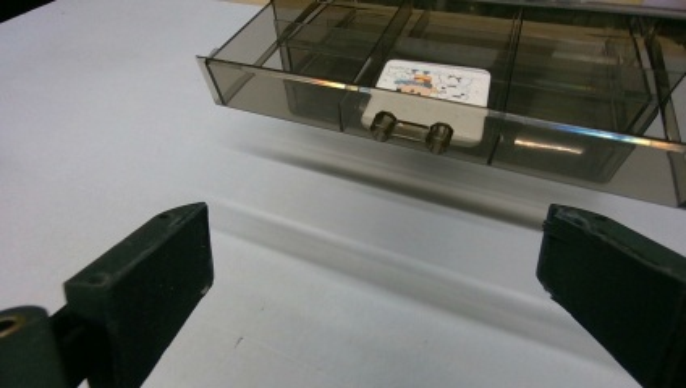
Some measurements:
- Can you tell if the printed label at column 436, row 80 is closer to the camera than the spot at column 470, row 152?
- no
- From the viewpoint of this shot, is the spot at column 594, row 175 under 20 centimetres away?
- yes
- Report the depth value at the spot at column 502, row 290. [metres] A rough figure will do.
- I'd estimate 0.19 metres.
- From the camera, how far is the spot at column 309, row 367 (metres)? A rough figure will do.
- The camera is 0.17 metres from the spot at column 309, row 367.
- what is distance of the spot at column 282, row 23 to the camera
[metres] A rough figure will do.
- I'd say 0.23 metres.
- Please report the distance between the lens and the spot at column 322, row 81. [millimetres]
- Looks like 158 millimetres.
